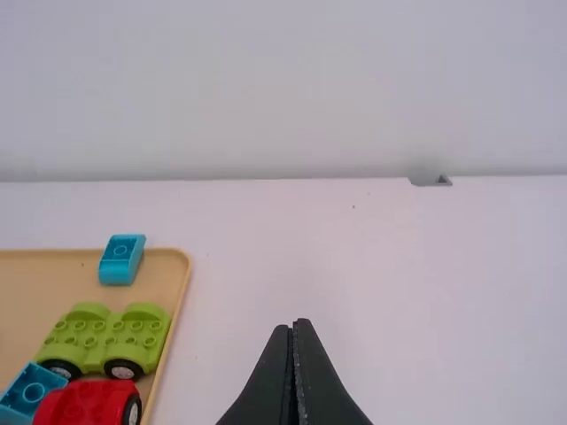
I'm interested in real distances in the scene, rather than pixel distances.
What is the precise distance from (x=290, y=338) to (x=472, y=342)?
0.294 metres

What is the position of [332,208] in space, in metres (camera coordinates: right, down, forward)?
(0.059, -0.011, 0.494)

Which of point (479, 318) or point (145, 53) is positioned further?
point (145, 53)

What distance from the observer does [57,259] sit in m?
0.391

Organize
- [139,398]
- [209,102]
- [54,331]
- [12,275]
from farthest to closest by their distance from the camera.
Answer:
[209,102] > [12,275] > [54,331] > [139,398]

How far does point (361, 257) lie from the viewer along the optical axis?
40.5cm

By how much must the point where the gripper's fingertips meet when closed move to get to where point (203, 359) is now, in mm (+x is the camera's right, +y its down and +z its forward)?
(-75, 88, 199)

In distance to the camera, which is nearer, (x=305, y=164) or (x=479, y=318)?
(x=479, y=318)

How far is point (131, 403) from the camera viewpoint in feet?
0.775

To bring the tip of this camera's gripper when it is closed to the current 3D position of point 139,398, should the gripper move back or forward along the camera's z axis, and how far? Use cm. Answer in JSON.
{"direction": "forward", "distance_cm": 15.3}

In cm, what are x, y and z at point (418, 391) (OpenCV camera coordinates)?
(10.1, 13.9, 27.1)

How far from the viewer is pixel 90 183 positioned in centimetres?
54.8

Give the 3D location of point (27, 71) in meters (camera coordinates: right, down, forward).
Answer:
(-0.371, -0.204, 0.483)

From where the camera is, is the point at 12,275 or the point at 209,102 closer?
the point at 12,275

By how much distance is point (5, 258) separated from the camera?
39.0 centimetres

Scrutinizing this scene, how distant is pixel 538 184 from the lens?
559 millimetres

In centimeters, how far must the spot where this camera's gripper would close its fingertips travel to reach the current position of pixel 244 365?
21.9

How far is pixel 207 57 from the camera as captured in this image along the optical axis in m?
0.484

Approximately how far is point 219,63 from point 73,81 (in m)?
0.212

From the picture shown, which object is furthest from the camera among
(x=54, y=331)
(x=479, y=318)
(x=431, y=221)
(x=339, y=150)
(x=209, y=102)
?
(x=339, y=150)

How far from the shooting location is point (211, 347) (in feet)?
0.993

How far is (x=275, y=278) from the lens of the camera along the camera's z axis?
37.5 centimetres

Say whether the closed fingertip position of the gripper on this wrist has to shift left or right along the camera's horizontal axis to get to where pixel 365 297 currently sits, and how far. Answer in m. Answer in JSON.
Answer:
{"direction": "right", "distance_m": 0.075}

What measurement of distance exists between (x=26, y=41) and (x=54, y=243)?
0.922ft

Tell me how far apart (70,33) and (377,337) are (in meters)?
0.537

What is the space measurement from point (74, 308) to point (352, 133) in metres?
0.438

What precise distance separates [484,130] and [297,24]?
1.119 ft
